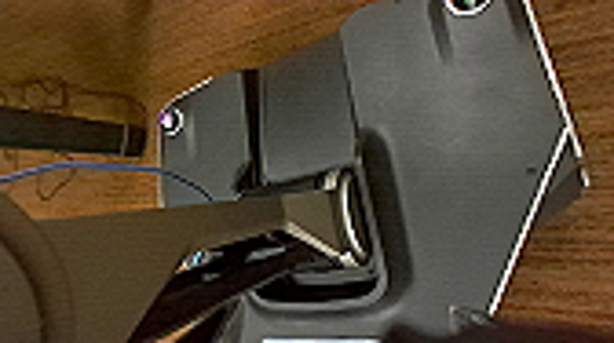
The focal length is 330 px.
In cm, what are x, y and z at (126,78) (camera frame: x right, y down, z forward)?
(-57.8, -29.9, 105.9)

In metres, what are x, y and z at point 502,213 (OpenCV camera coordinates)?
(0.221, 0.048, 0.370)

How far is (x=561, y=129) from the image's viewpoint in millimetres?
357

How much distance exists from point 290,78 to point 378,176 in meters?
0.263

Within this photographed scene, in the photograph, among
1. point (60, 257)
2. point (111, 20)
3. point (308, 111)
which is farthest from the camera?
point (111, 20)

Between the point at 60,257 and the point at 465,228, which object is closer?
the point at 60,257

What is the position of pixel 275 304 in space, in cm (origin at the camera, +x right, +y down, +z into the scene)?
(-4.2, 18.8, 46.3)

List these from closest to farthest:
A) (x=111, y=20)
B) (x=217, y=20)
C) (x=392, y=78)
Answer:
(x=392, y=78) → (x=217, y=20) → (x=111, y=20)

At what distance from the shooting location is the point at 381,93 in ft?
1.498

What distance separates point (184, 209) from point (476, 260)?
12.92 inches

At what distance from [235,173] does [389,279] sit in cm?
30.3

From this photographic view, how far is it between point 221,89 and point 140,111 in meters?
0.580

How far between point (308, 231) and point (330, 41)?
0.365 meters

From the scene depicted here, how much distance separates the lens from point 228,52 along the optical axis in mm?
856

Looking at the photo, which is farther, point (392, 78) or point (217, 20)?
point (217, 20)

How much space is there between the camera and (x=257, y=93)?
0.609 m

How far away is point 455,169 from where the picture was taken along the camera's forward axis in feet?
1.317

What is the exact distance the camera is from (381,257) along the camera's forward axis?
1.324 feet

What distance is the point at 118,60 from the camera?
105.6cm

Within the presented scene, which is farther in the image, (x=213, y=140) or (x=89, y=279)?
(x=213, y=140)

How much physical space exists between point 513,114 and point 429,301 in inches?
9.43

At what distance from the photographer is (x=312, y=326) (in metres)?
0.453

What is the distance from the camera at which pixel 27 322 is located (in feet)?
0.352
